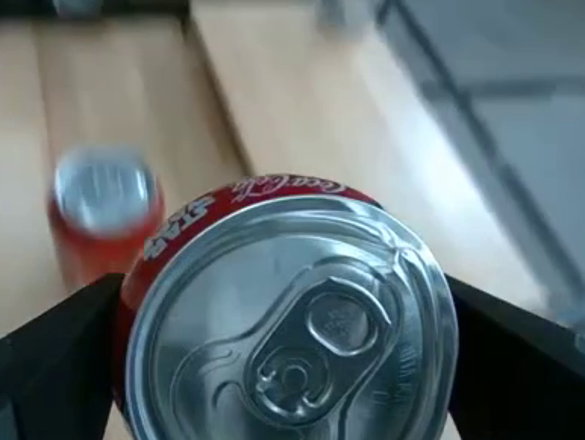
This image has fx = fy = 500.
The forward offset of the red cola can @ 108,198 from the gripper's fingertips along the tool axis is 15cm.
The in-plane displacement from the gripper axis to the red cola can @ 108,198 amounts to 8cm left and 3cm down.
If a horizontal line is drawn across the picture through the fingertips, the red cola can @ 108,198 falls above it.
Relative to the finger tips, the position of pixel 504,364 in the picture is lower.
